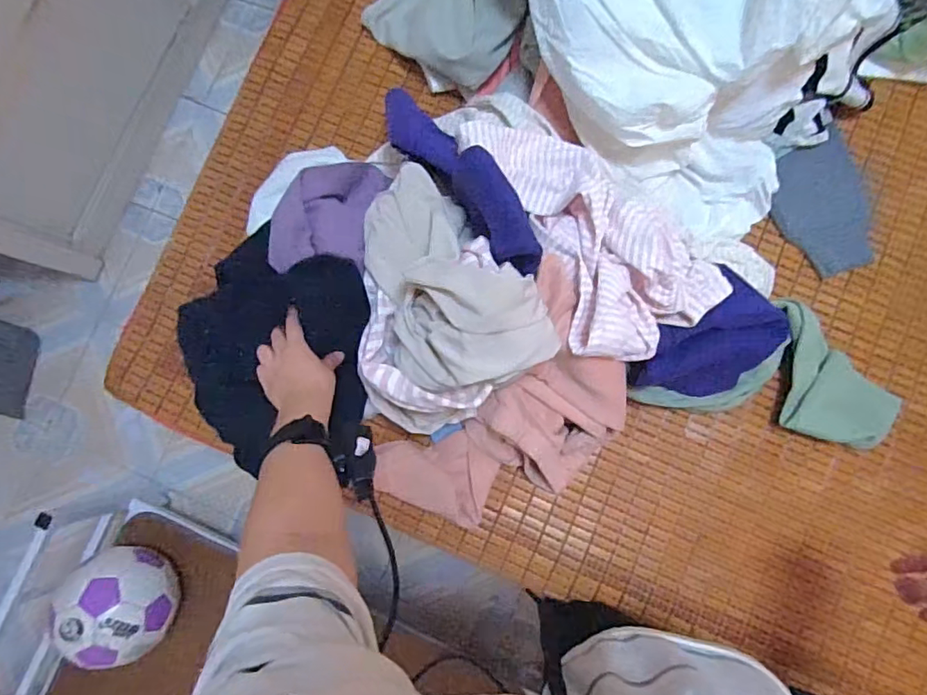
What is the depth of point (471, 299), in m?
0.514
